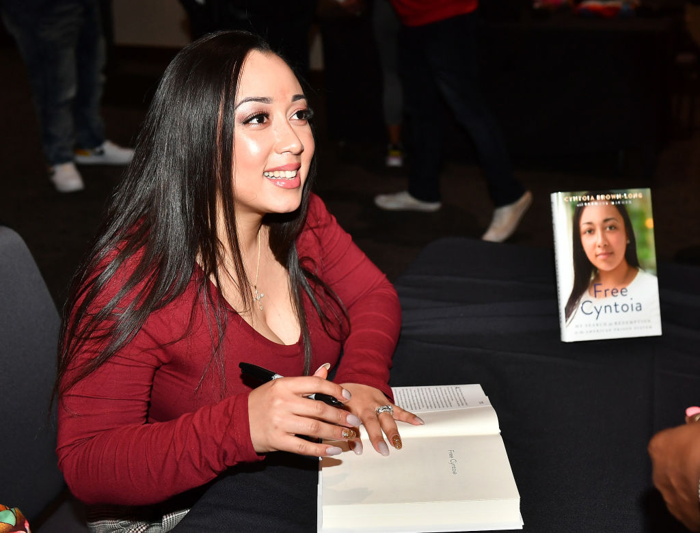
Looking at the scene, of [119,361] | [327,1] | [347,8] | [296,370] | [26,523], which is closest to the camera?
[26,523]

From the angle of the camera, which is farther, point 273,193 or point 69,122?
point 69,122

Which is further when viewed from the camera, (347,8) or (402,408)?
(347,8)

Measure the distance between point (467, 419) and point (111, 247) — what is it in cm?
61

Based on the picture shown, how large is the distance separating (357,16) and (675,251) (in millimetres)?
2192

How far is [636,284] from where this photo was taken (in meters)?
1.33

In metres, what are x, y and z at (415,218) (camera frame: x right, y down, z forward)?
(0.34, -0.25, 3.69)

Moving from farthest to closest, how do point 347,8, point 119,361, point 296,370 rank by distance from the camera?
1. point 347,8
2. point 296,370
3. point 119,361

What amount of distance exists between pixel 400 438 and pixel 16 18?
3504mm

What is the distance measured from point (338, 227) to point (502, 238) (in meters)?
1.88

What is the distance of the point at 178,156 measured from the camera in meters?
1.10

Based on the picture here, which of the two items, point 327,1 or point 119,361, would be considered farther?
point 327,1

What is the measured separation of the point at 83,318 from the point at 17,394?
0.23m

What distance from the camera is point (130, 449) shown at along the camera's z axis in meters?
1.00

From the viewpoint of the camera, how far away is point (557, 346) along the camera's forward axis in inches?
52.2

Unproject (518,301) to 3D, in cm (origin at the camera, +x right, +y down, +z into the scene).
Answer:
(35, 7, 148)

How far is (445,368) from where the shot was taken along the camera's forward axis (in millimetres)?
1283

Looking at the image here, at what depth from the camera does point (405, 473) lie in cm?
96

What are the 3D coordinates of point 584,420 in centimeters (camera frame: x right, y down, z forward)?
(37, 24, 112)

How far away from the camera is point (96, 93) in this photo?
4.29m

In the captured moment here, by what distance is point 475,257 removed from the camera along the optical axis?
169 cm

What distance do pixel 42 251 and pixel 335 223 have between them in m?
2.29

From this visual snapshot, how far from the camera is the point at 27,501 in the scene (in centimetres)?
120
